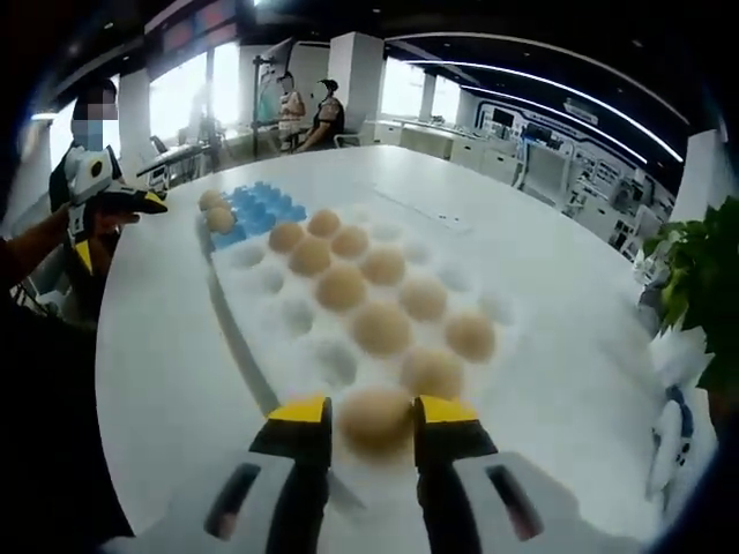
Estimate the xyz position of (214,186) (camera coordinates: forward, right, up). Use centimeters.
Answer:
(53.2, -44.2, 27.6)

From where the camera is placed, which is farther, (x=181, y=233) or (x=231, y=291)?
(x=181, y=233)

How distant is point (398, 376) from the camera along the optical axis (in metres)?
0.153

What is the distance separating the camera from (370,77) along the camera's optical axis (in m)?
3.284

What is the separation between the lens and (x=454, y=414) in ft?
0.276

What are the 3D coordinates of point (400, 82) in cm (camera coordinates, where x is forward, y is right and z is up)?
(420.2, 63.5, 476.0)

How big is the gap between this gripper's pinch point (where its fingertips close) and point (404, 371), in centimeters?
3.0

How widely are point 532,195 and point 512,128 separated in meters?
4.524

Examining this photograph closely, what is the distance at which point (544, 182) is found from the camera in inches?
54.45

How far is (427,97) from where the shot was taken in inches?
189.99

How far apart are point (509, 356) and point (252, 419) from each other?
211mm

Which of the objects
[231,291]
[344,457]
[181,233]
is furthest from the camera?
[181,233]

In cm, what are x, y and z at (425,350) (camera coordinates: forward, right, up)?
(16.6, 3.7, -4.6)

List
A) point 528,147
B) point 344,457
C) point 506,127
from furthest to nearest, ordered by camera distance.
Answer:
point 506,127
point 528,147
point 344,457

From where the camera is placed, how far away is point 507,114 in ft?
13.055

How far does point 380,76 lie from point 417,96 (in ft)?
5.899

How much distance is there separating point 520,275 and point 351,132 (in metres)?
2.338

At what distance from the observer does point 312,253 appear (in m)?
0.229

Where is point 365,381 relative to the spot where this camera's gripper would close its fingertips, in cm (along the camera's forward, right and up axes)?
(2.4, -1.6, -0.8)

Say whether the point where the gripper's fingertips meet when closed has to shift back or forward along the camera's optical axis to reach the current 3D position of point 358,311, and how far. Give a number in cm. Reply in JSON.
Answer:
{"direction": "forward", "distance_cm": 6.7}

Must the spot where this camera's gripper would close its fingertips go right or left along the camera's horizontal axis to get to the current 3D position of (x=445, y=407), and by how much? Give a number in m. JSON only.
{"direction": "right", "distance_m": 0.020}

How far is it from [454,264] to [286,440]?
24.5cm

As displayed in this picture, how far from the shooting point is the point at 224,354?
0.603ft

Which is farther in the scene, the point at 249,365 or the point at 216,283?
the point at 216,283

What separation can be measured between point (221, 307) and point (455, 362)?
0.233 meters

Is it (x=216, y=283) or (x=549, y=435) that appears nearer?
(x=549, y=435)

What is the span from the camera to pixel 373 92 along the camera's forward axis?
3552 mm
